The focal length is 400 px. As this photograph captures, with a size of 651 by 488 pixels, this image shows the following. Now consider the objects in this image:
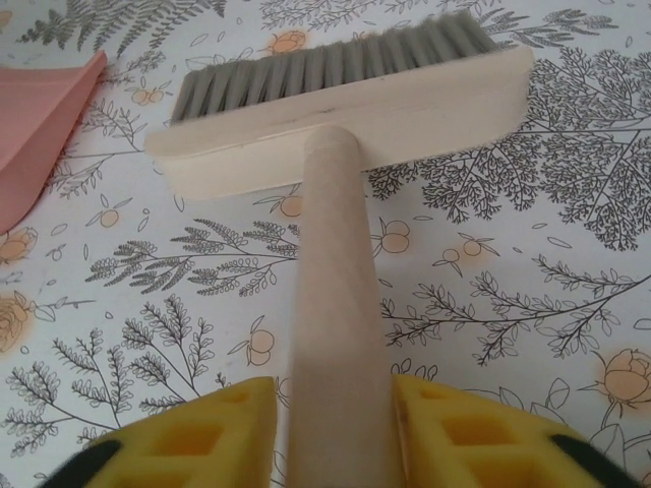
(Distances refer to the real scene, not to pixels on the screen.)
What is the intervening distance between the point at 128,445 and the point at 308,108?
0.396ft

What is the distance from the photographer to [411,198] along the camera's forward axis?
0.171 m

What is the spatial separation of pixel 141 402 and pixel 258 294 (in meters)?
0.060

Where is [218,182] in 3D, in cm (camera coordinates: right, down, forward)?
(-4.4, -2.4, 15.8)

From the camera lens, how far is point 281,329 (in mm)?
154

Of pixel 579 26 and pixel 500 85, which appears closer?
pixel 500 85

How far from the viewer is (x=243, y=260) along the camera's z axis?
16.9 cm

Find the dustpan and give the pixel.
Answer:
[37,113]

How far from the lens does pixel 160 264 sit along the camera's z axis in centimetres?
17.4

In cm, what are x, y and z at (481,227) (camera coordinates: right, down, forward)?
(6.2, -0.7, 16.1)

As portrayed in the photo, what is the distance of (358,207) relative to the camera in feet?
0.377

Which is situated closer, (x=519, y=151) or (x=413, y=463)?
(x=413, y=463)

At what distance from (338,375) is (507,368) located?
0.089m

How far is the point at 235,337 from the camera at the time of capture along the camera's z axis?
15.6cm

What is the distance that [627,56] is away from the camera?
187 mm

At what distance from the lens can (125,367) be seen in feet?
0.513

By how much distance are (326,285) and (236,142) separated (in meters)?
0.080

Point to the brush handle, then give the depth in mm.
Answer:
[341, 304], 87 mm

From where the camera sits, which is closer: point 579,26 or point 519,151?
point 519,151
